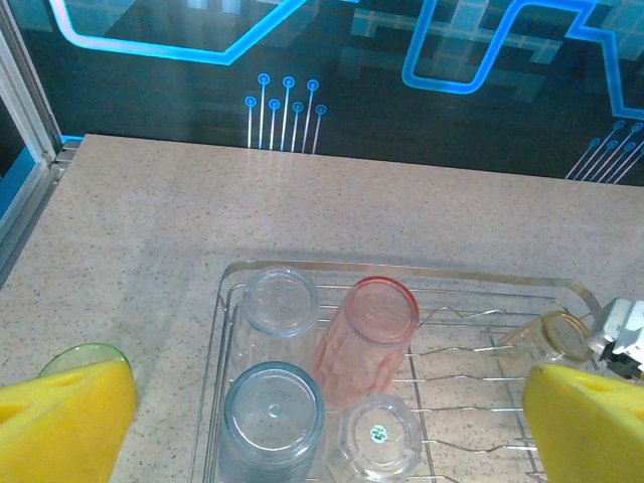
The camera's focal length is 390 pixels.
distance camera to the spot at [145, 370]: 40.7 centimetres
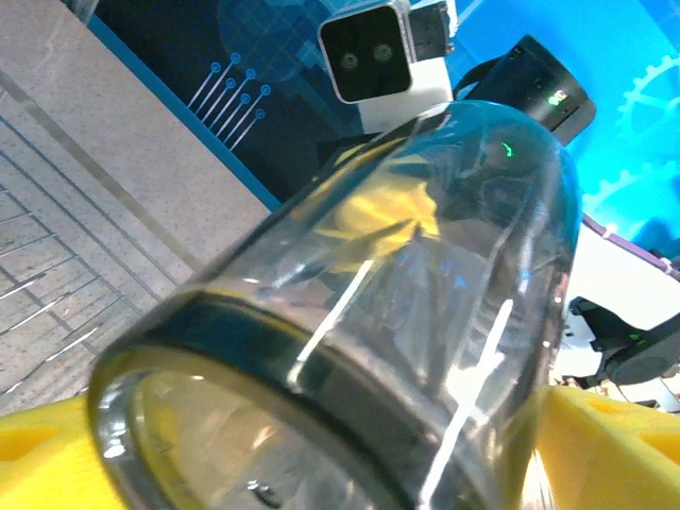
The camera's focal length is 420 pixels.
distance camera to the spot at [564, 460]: 7.9 centimetres
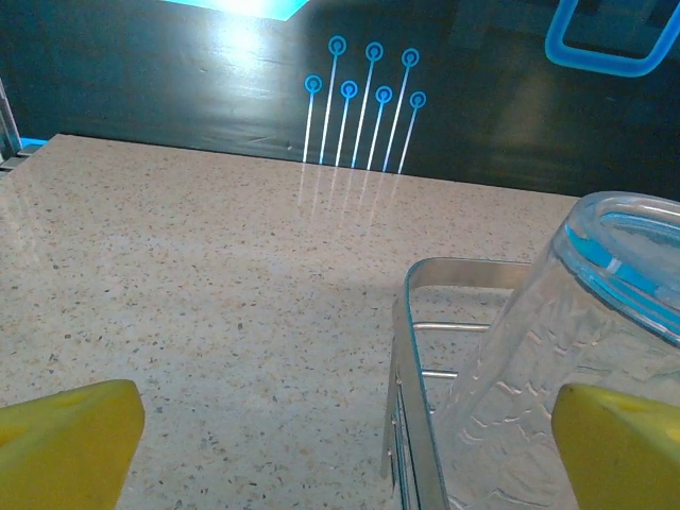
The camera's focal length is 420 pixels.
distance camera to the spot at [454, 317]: 30.5 centimetres
